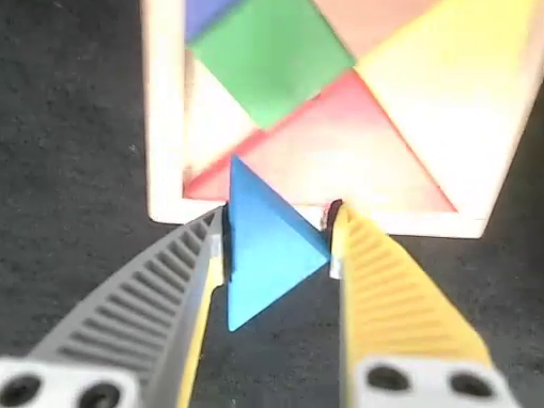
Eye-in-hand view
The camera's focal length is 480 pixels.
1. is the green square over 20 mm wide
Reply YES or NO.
YES
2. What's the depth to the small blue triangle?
124 mm
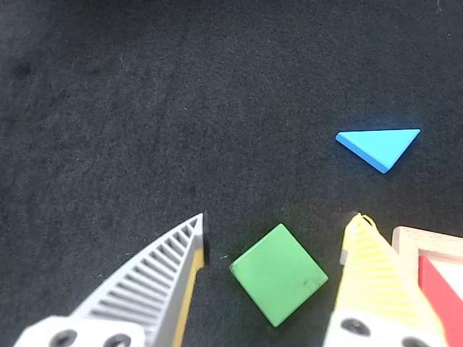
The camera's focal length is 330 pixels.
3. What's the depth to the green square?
161 mm
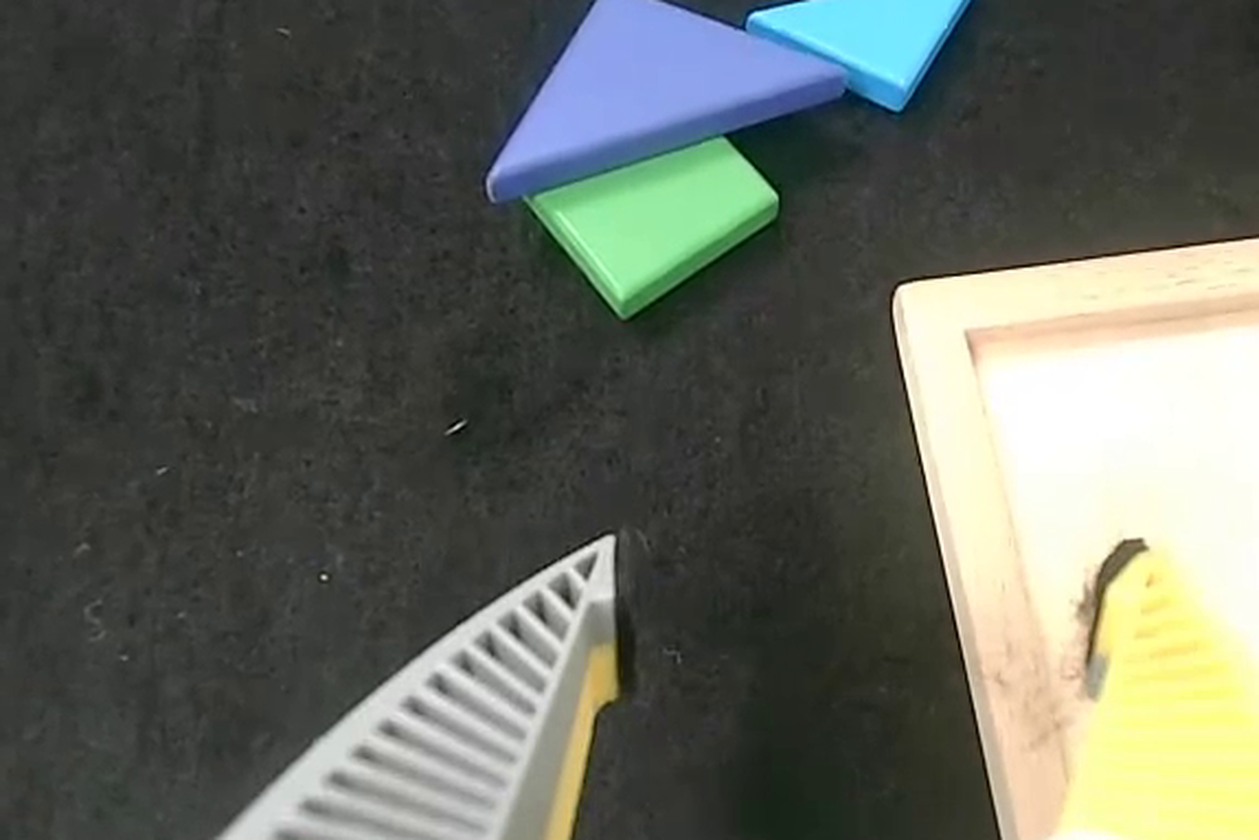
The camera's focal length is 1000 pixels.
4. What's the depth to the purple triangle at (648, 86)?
172 mm
